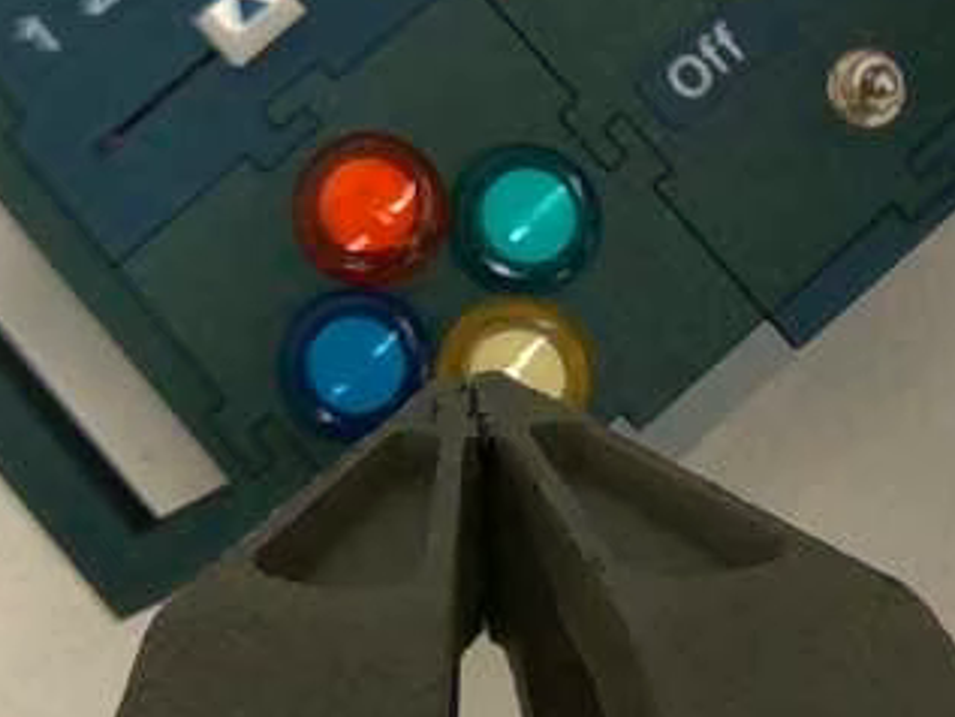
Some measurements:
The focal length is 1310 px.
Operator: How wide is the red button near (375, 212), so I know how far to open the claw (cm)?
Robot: 3.1 cm
